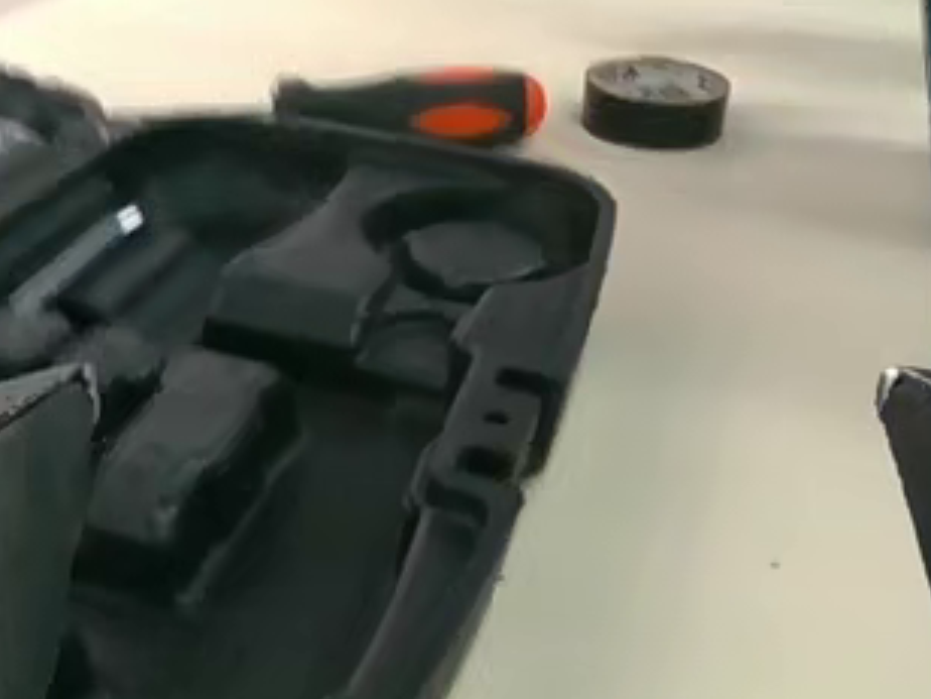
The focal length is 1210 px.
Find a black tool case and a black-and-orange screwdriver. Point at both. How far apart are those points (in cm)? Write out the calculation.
Black tool case: at (125, 624), depth: about 19.7 cm
Black-and-orange screwdriver: at (451, 104), depth: about 39.7 cm
Gap in the image plane: about 14.1 cm
Depth gap = 39.7 - 19.7 = 20.0 cm
Distance = sqrt(gap in the image plane^2 + depth gap^2) = sqrt(14.1^2 + 20.0^2) = 24.5 cm
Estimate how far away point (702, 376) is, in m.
0.283
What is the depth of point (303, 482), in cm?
23.2
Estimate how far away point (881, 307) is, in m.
0.317
